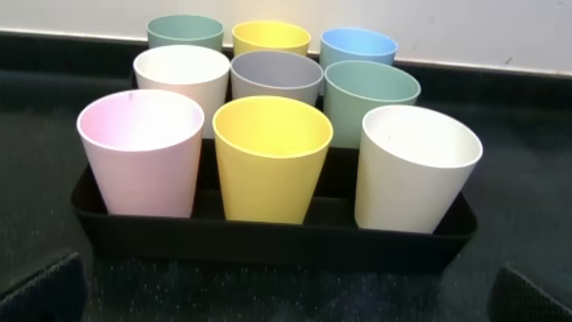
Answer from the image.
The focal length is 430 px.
> Looking at this photo, what's the depth of the tray at x=247, y=238? Reply in plain English.
The tray at x=247, y=238 is at a depth of 27.6 cm.
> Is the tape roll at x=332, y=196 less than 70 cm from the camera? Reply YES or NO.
The camera can't see the tape roll from here.
> So how far away from us is the point at x=289, y=13 in this picture? Reply in plain English.
The point at x=289, y=13 has a depth from the camera of 52.6 cm.
